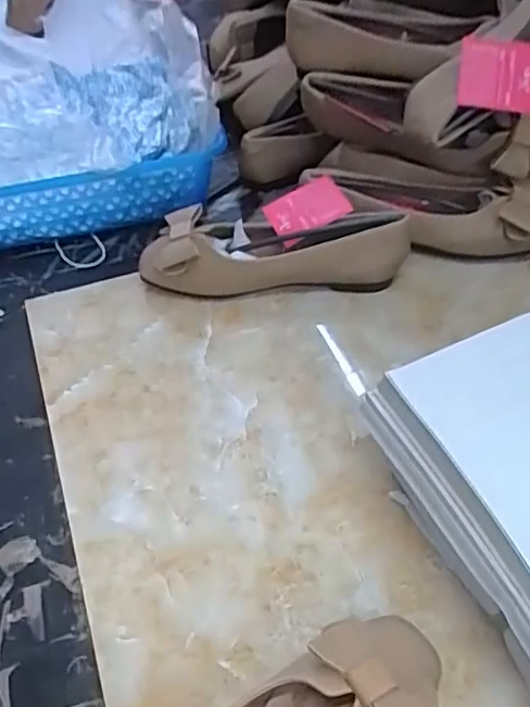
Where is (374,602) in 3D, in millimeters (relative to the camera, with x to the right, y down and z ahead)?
(74, 169, 411)

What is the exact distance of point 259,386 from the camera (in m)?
0.537

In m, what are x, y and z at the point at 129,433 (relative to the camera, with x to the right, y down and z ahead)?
(-0.111, 0.067, 0.505)

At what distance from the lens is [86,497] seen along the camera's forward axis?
468 millimetres

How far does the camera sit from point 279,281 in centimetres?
61.5

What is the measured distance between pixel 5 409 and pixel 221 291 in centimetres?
22.6

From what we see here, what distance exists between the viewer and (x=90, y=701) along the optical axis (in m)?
0.377

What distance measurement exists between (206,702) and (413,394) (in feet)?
0.791

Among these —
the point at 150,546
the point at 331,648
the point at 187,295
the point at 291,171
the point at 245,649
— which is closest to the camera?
the point at 331,648

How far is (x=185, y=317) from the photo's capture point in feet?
2.006

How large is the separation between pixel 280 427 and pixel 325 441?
0.124 feet

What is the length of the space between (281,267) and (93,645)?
14.50 inches

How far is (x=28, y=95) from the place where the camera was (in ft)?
2.381

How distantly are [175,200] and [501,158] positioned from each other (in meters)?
0.339

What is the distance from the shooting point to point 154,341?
0.582 meters

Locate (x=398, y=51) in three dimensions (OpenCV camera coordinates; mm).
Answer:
(140, -317, 704)

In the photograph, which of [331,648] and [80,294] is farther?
[80,294]

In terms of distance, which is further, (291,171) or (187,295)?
(291,171)

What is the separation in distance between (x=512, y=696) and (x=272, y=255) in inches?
16.05

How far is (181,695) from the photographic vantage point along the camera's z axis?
36.8cm

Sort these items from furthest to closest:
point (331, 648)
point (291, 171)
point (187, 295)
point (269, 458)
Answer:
1. point (291, 171)
2. point (187, 295)
3. point (269, 458)
4. point (331, 648)

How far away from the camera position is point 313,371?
548 mm

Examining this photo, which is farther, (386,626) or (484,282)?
(484,282)
